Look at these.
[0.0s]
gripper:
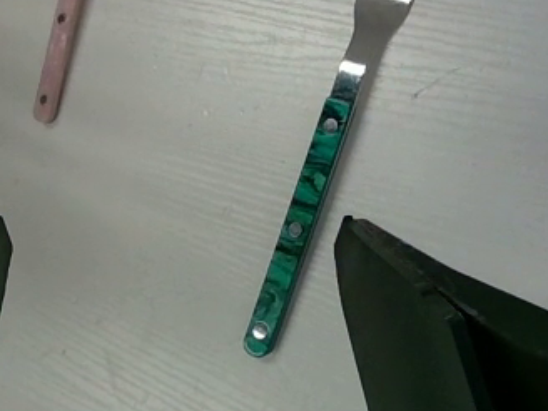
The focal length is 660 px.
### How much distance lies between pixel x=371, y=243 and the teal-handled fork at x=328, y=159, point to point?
15.6 cm

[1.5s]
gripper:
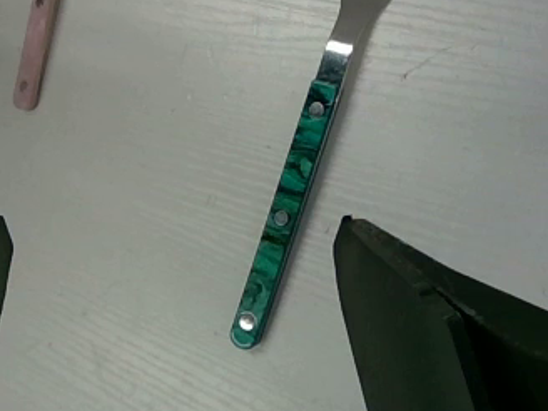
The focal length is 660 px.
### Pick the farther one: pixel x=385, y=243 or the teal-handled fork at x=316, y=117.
the teal-handled fork at x=316, y=117

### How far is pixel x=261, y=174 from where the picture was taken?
28.7 cm

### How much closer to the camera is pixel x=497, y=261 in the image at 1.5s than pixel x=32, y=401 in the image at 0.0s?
8.0 cm

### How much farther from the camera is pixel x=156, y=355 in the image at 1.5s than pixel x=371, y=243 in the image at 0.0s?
17.4 cm

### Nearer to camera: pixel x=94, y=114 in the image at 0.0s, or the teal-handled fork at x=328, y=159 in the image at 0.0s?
the teal-handled fork at x=328, y=159 in the image at 0.0s

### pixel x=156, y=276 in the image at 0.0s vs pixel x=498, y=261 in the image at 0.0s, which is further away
pixel x=156, y=276 in the image at 0.0s

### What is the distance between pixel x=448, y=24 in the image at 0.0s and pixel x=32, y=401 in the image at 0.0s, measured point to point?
26.9 cm

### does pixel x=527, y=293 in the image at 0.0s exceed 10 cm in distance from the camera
yep

